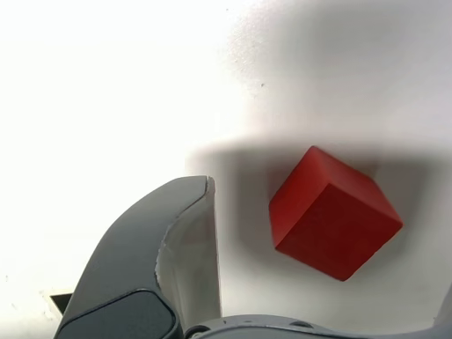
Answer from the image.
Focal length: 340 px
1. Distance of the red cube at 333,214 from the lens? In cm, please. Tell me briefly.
Seen from the camera, the red cube at 333,214 lies at a depth of 14.5 cm.
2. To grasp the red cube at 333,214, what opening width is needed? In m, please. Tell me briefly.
The width of the red cube at 333,214 is 0.055 m.
